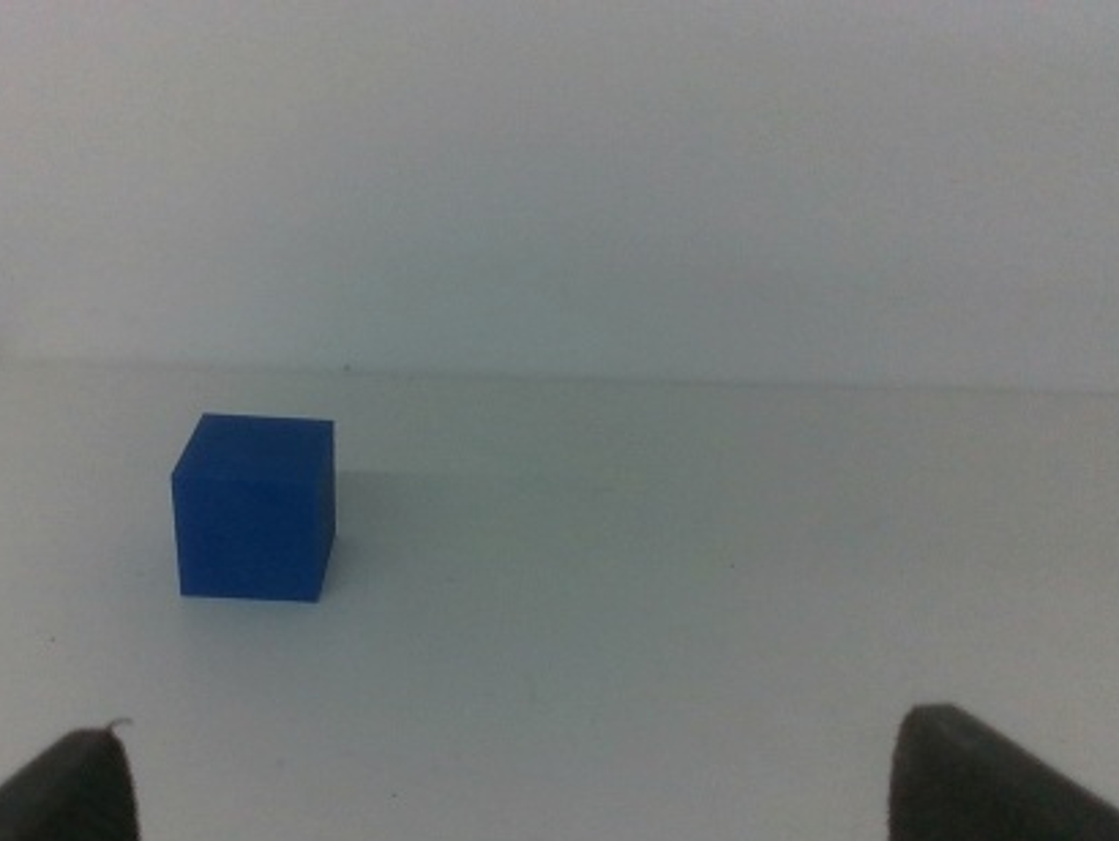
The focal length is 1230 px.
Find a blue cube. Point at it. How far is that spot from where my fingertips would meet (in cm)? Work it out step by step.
Where the fingertips would meet: at (524, 794), depth ≈ 11.9 cm
Blue cube: at (249, 481), depth ≈ 43.0 cm
Forward = object depth - fingertip depth = 43.0 - 11.9 = 31.1 cm
Right of the fingertips ≈ -8.6 cm
Down from the fingertips ≈ -3.4 cm
Straight-line distance = sqrt(forward^2 + right^2 + down^2) = sqrt(31.1^2 + (-8.6)^2 + (-3.4)^2) = 32.4 cm
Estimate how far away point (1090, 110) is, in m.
0.582
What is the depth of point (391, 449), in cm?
56.4
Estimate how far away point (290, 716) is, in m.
0.399
